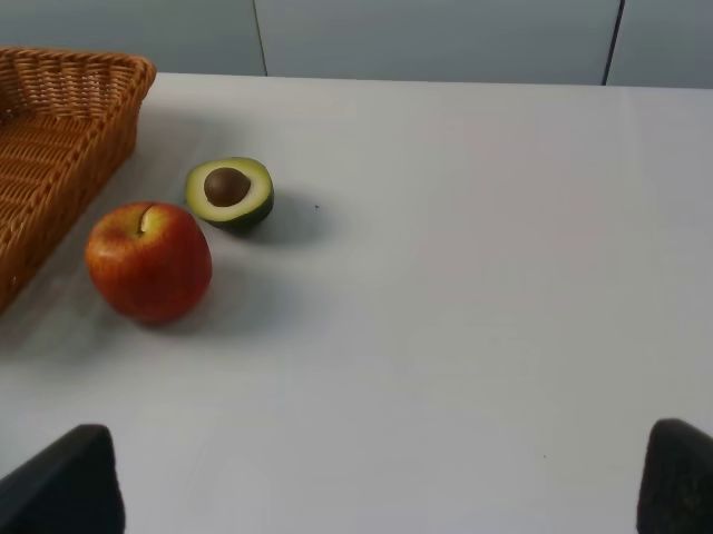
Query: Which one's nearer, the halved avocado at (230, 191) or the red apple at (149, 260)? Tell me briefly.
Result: The red apple is nearer.
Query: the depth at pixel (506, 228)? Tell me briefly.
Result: Close to 51.4 cm.
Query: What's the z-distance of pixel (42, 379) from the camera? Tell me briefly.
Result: Roughly 45.2 cm from the viewpoint.
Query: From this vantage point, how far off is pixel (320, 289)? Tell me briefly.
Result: About 48.7 cm from the camera.
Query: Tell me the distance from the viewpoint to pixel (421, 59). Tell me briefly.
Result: It's 72.3 cm away.
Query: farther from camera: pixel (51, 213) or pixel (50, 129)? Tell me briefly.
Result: The farther one is pixel (50, 129).
